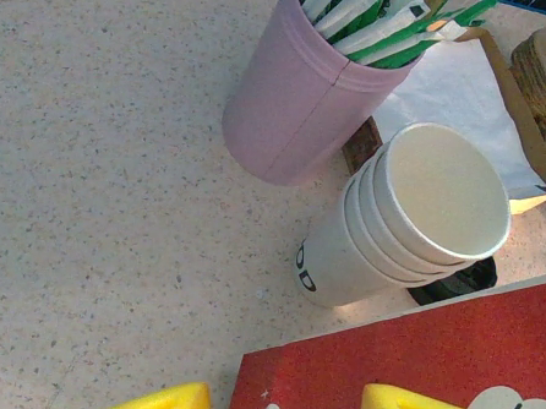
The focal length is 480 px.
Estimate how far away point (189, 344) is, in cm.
34.2
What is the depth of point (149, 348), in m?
0.33
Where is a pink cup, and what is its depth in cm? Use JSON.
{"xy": [301, 101], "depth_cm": 32.7}
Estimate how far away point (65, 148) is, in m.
0.36
